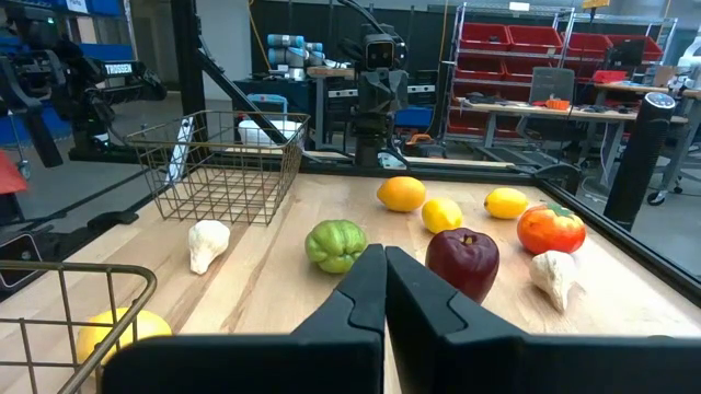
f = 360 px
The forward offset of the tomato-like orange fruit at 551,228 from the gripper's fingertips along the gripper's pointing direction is 31 cm.
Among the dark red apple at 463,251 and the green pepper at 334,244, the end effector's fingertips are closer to the dark red apple.
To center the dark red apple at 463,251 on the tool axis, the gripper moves 9 cm right and 11 cm down.
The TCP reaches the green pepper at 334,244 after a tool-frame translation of 3 cm left, 13 cm down and 25 cm forward.
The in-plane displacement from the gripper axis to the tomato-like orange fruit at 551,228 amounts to 24 cm right and 14 cm down.
